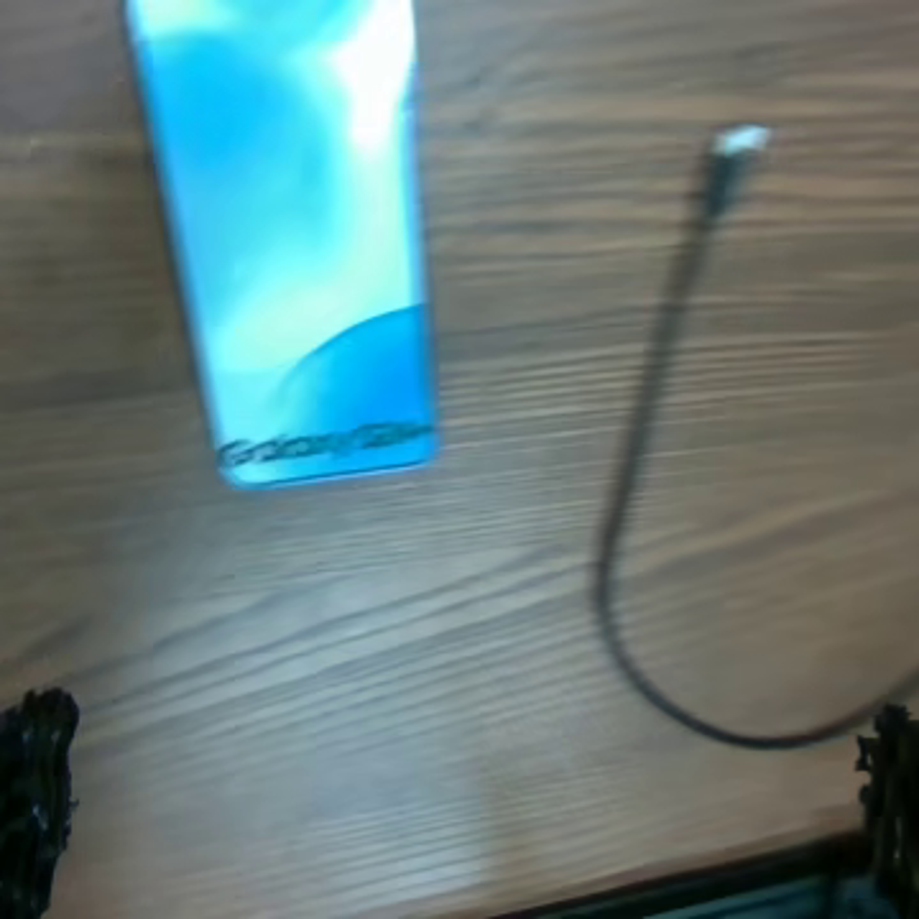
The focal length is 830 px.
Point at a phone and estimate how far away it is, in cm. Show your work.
Pixel: (289, 231)
Endpoints: (173, 245), (420, 232)
Size in pixels = sqrt((420 - 173)**2 + (245 - 232)**2) = 247 px
Physical size ~ 7.5 cm
Depth = focal length * physical size / size in pixels = 830 * 7.5 / 247 = 25.2 cm
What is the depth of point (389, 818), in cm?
36.8
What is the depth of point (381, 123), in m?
0.25
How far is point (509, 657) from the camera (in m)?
0.35
